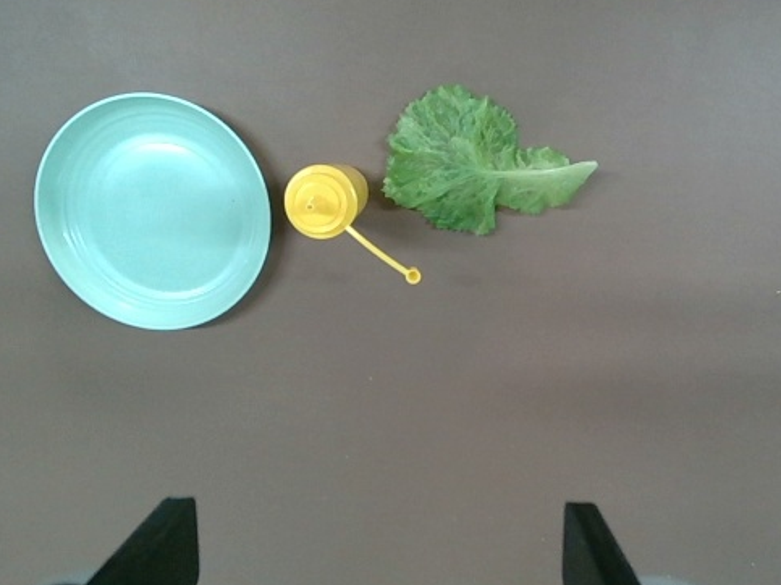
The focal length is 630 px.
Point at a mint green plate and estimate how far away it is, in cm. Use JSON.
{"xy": [152, 197], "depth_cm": 53.9}
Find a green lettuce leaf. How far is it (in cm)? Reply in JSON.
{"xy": [458, 164], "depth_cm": 52.4}
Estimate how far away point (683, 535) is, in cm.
61.6
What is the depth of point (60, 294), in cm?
56.3
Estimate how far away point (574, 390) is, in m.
0.584
